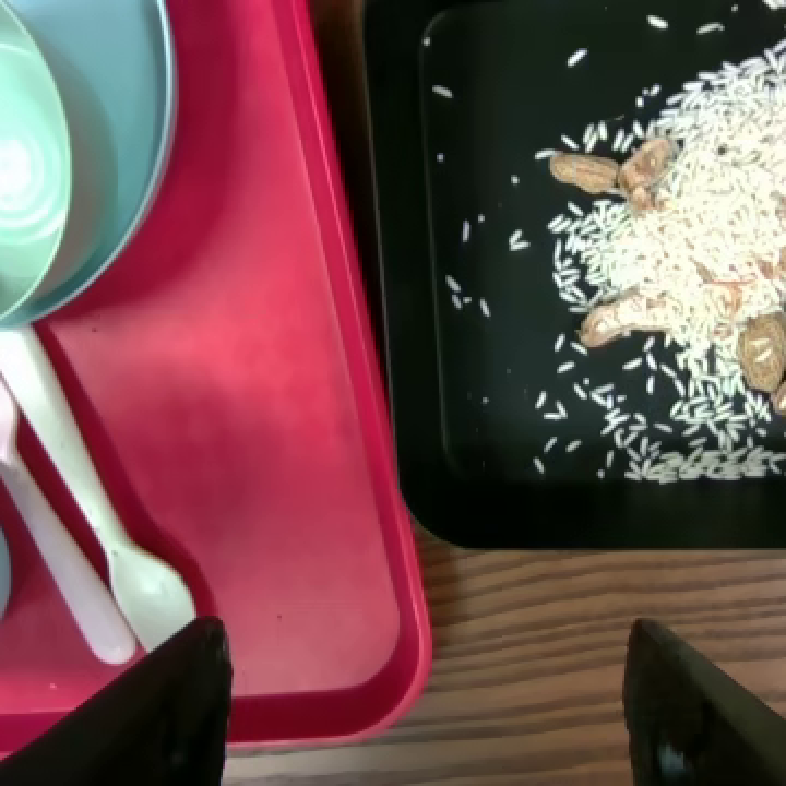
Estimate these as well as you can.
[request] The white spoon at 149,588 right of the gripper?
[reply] no
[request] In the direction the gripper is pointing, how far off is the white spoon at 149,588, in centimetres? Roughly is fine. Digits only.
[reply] 16
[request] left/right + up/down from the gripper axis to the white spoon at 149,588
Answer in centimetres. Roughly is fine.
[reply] left 11, then down 12
